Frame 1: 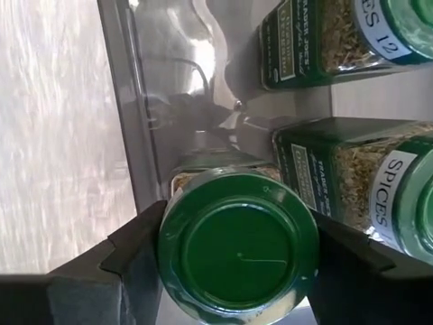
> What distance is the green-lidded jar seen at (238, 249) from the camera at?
7.8 cm from the camera.
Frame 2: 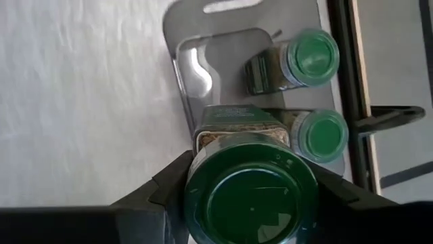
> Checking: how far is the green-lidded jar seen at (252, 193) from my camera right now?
About 7.2 cm.
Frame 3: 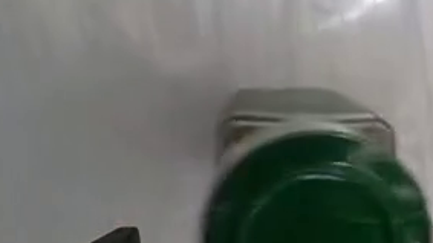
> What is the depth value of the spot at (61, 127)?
About 20.6 cm.
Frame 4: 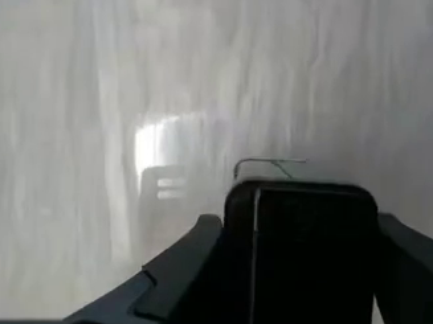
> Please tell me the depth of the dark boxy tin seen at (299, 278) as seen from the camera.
Estimated at 9.1 cm.
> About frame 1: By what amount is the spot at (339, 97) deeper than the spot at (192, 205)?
Roughly 12.2 cm farther from the camera.
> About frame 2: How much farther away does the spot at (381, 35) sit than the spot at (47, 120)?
88.2 cm behind.
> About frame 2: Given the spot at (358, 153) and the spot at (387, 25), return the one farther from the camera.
The spot at (387, 25) is more distant.
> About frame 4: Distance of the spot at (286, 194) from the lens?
Approximately 9.0 cm.
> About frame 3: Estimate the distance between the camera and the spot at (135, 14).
Roughly 19.6 cm.
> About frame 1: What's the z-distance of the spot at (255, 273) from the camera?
Maybe 7.9 cm.
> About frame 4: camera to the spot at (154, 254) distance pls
Maybe 16.5 cm.
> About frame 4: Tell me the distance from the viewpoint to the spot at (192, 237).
It's roughly 9.1 cm from the lens.
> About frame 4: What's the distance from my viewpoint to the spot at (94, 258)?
Approximately 16.7 cm.
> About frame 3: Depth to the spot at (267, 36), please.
Approximately 19.3 cm.
